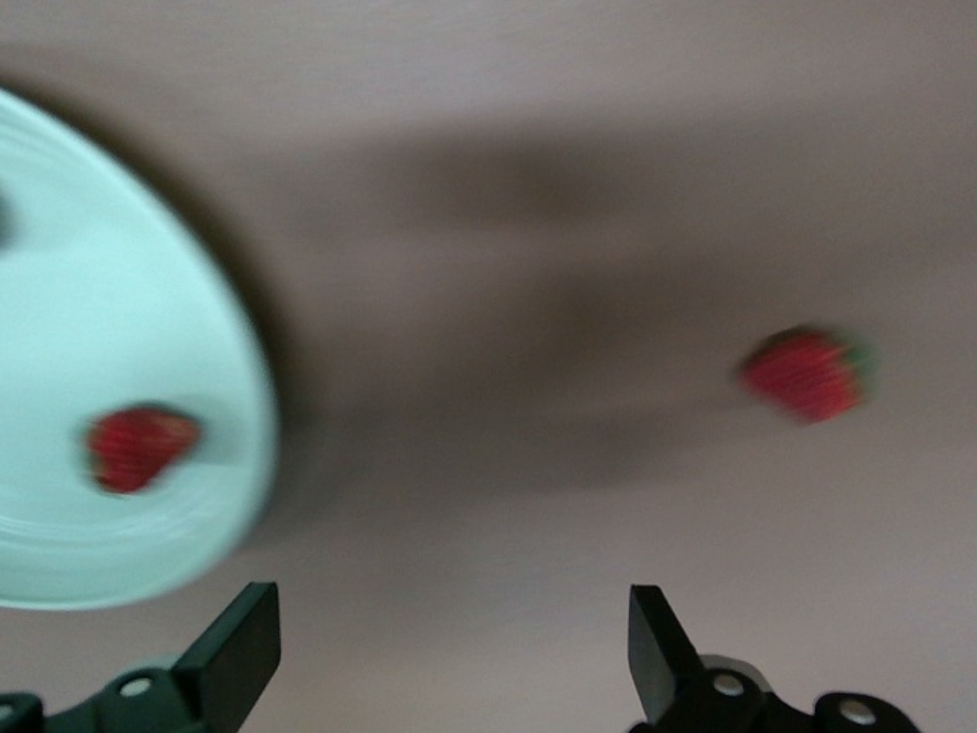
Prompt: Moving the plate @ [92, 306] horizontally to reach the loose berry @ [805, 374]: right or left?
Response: Right

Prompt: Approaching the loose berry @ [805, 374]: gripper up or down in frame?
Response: Up

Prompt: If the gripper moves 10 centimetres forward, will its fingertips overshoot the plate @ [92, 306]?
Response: Yes

